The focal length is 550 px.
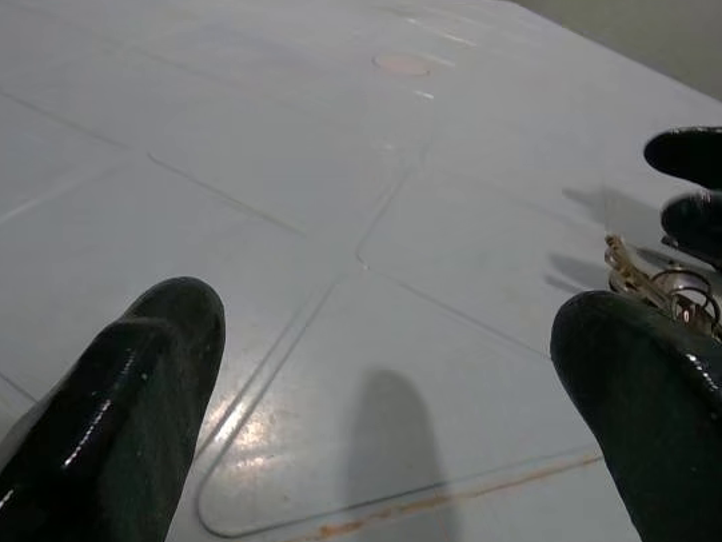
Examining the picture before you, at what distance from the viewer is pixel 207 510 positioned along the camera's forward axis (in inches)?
4.61

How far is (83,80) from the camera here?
0.301 metres

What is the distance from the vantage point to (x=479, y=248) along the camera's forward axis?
0.226 meters

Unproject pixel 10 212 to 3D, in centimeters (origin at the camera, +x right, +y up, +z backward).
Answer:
(-12.4, 2.1, -19.0)

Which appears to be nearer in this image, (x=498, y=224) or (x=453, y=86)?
(x=498, y=224)

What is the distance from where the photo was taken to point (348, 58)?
0.431m

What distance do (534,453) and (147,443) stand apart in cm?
11.0

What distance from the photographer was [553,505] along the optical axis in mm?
134

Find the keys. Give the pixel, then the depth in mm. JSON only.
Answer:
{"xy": [662, 293], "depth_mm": 216}

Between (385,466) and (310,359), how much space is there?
3.9cm

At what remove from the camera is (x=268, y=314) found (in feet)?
0.563

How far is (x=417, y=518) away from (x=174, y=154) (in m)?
0.192

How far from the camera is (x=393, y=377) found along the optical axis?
0.160m

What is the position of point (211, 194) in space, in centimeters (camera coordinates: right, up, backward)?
(-6.2, 3.2, -22.5)

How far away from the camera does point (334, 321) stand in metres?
0.175

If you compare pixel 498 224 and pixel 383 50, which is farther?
pixel 383 50

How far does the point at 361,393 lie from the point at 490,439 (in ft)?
0.121

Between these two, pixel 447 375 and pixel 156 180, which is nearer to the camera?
pixel 447 375
